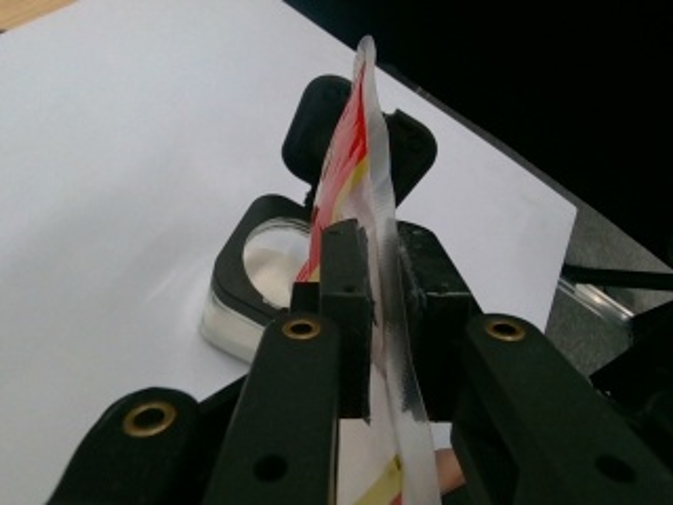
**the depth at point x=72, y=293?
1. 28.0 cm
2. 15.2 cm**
1

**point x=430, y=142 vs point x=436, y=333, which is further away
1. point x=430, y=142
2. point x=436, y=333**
1

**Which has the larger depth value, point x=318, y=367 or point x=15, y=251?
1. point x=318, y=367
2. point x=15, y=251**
2

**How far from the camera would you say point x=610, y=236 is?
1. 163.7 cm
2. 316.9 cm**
1

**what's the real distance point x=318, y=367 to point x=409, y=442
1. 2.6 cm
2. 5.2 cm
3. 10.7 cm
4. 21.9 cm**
1

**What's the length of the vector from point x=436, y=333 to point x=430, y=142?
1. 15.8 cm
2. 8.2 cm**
1

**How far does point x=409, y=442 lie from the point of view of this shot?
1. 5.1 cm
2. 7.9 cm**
2

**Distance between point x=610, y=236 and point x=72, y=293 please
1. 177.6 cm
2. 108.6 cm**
1

